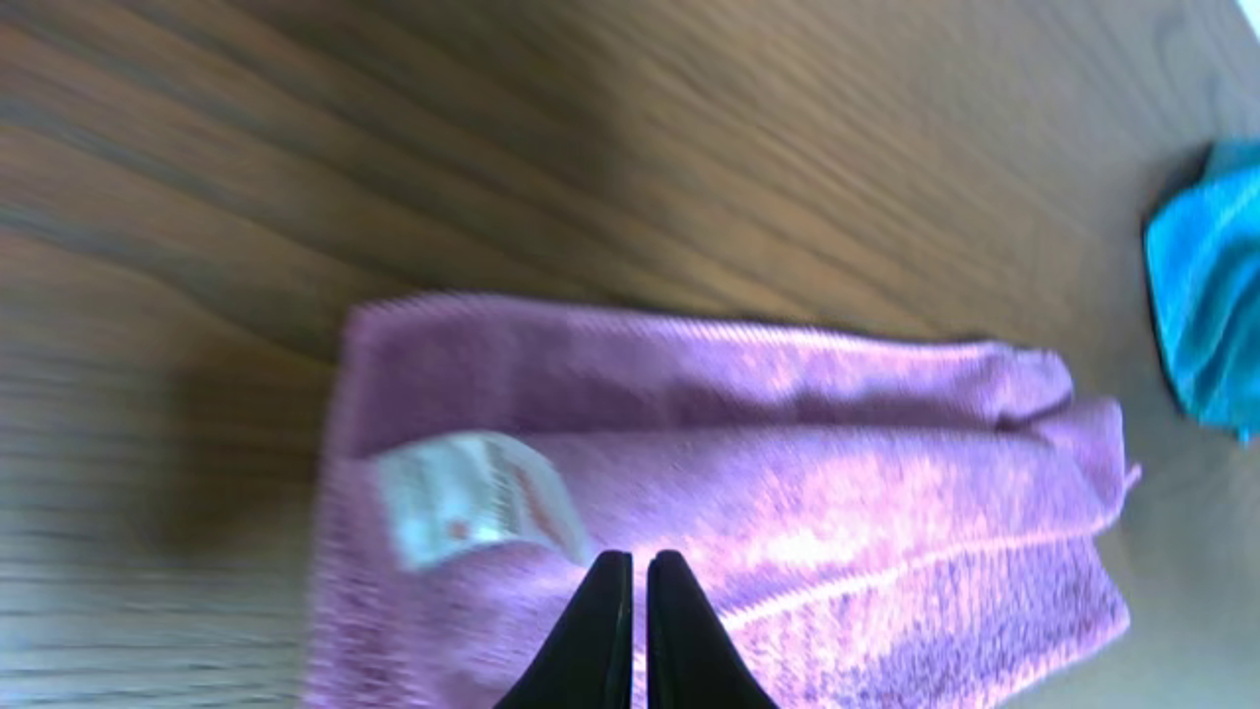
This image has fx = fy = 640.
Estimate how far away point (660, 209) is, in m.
0.16
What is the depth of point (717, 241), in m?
0.17
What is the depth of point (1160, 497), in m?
0.38
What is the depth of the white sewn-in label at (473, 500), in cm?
12.8
